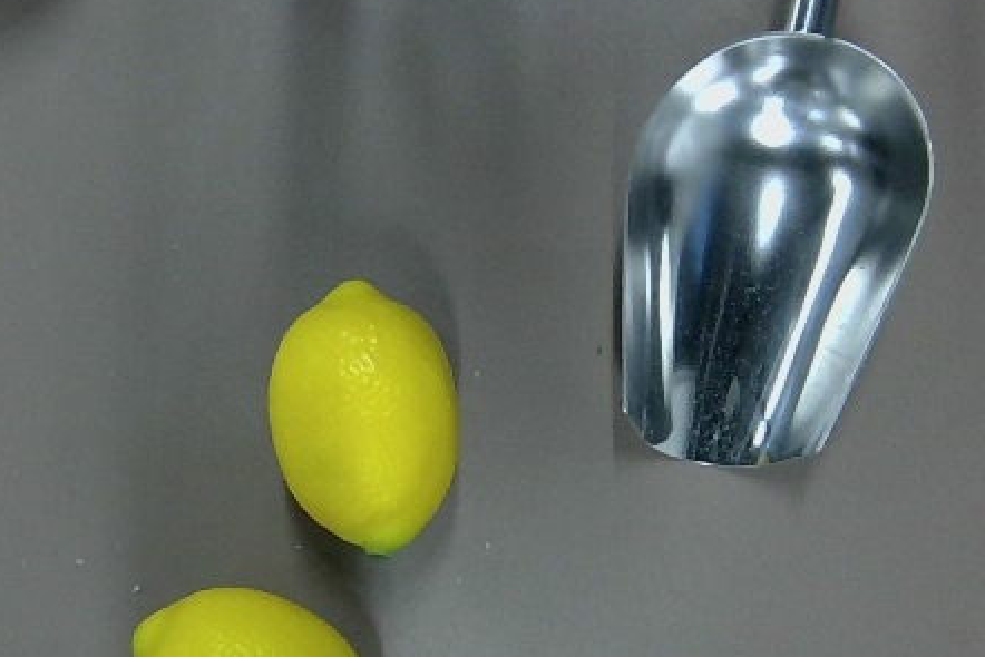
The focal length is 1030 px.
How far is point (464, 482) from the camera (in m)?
0.39
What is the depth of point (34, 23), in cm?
40.5
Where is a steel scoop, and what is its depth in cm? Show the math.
Pixel: (783, 170)
Endpoints: (661, 104), (923, 211)
Size in the image = √((923 − 661)² + (211 − 104)²) = 283 px
True size ≈ 9.2 cm
Depth = focal length × true size ÷ size in the image = 1030 × 9.2 ÷ 283 = 33.5 cm
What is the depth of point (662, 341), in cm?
36.4
